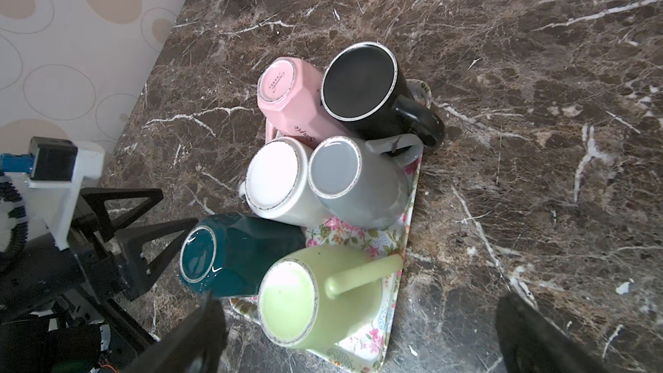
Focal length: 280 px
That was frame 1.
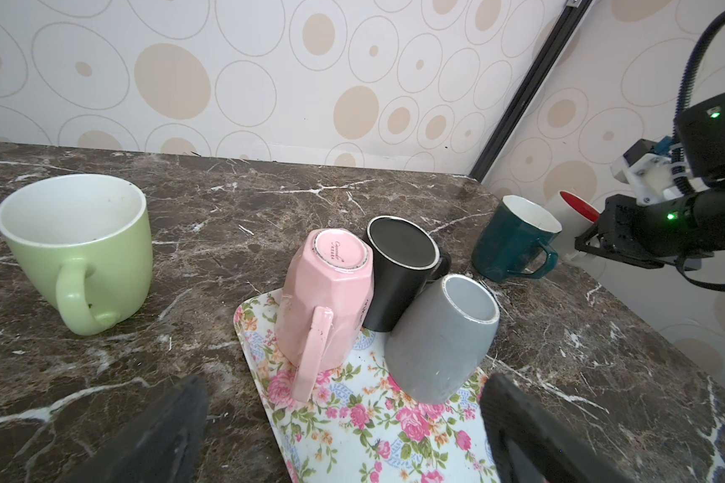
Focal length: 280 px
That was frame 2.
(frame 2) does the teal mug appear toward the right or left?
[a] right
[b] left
[a]
